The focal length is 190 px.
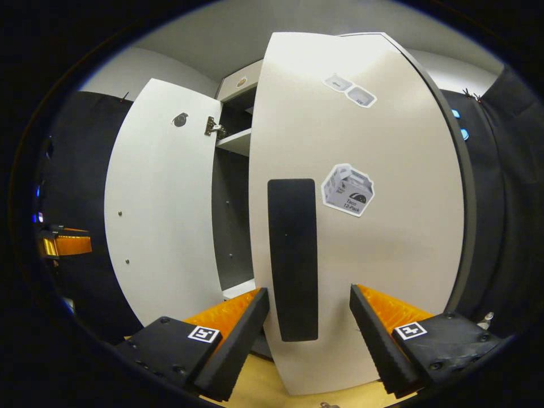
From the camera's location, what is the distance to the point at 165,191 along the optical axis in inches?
12.71

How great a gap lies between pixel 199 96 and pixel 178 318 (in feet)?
1.98

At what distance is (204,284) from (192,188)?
245 mm

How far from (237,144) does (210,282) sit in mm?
397

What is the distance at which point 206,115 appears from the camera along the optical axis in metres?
0.40

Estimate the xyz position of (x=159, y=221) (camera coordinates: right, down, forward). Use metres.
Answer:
(-0.225, 0.035, 0.305)

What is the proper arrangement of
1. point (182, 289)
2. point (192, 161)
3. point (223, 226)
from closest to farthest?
point (182, 289) → point (192, 161) → point (223, 226)

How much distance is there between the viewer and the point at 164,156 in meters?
0.32

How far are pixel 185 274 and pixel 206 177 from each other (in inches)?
9.96

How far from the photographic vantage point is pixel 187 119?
1.178 feet

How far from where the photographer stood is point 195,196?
38.4 centimetres

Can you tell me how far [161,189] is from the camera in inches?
12.37

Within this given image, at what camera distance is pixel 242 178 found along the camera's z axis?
1.737 feet

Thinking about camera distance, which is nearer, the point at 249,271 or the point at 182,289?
the point at 182,289

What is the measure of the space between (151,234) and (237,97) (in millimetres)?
445

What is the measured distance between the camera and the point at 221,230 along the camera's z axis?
1.455 ft

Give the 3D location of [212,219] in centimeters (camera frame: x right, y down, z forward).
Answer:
(-14.5, 4.1, 42.3)

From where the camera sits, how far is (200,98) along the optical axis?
1.241 ft

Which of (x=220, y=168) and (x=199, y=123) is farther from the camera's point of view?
(x=220, y=168)

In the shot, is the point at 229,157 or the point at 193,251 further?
the point at 229,157

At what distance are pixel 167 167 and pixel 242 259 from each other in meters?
0.34

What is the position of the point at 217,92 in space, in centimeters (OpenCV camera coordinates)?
(-19.4, -39.8, 45.1)

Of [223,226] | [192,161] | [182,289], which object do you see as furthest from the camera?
[223,226]
